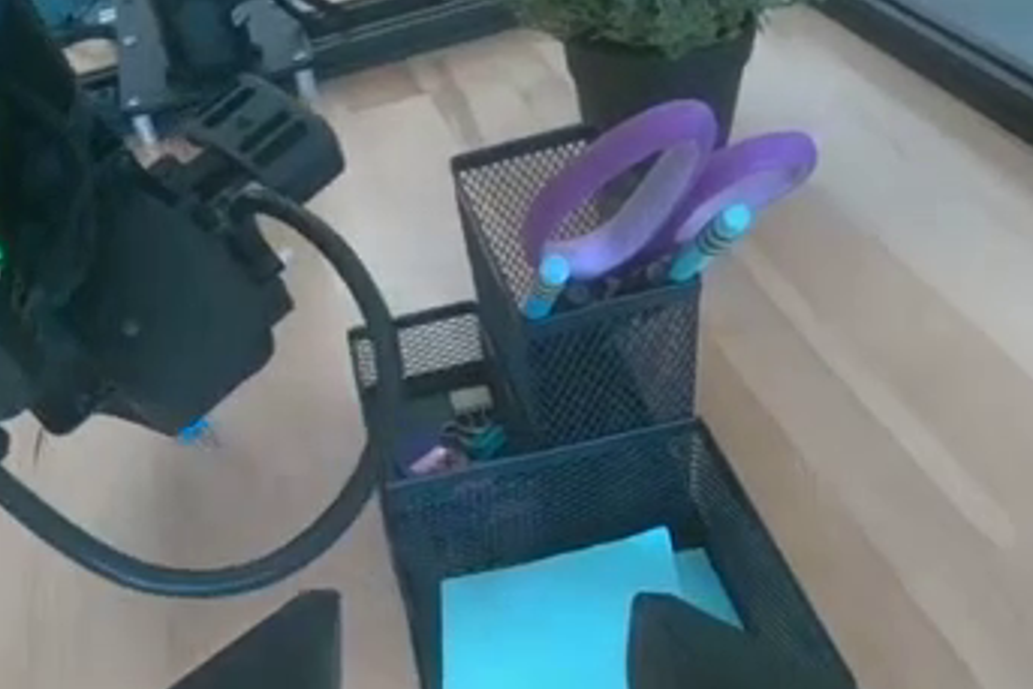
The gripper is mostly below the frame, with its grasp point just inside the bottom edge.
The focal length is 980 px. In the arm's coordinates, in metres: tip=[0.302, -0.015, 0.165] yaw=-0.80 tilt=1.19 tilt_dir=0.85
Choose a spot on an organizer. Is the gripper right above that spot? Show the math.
Organizer: pixel (573, 654)
Spot straight below the gripper: below the picture
Error right in the picture ~ 0.011 m
Error up in the picture ~ 0.113 m
Picture right, in the arm's axes = (cos(yaw), sin(yaw)) = (cos(-0.80), sin(-0.80)) = (0.697, -0.717)
Picture up, in the arm's axes = (-sin(yaw), cos(yaw)) = (0.717, 0.697)
Move = error right * picture right + error up * picture up = 0.011 * (0.697, -0.717) + 0.113 * (0.717, 0.697) = (0.089, 0.071) m
New position = tip + move = (0.302, -0.015) + (0.089, 0.071) = (0.391, 0.056) m
Distance to move = sqrt(0.089**2 + 0.071**2) = 0.114 m
Lined up (within 0.02 m)? 0.114 >= 0.02, so no
